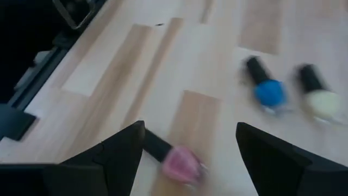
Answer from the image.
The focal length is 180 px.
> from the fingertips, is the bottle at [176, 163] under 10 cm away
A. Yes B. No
A
